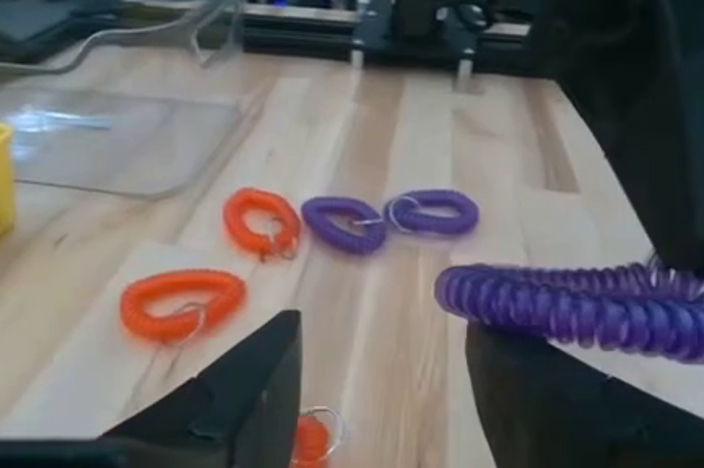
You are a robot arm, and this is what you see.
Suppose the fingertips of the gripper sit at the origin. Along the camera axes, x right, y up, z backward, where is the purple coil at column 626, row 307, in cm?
(3.8, 0.9, 2.2)
